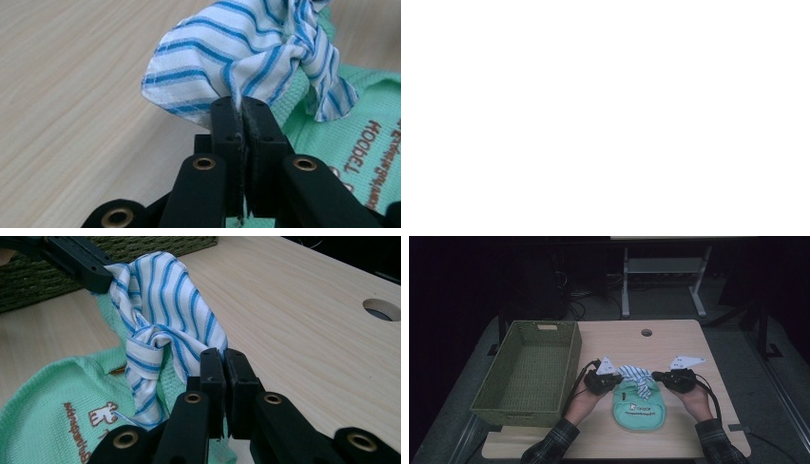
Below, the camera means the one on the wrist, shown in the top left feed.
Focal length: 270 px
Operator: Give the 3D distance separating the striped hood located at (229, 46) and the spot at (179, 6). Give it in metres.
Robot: 0.207 m
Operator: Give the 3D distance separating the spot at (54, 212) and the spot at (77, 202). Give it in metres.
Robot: 0.016 m
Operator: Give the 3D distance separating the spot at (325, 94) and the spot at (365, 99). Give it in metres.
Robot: 0.071 m
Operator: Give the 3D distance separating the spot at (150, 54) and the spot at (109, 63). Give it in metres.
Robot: 0.040 m
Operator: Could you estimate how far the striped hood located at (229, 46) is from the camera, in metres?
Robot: 0.116 m
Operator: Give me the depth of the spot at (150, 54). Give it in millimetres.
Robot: 263 mm
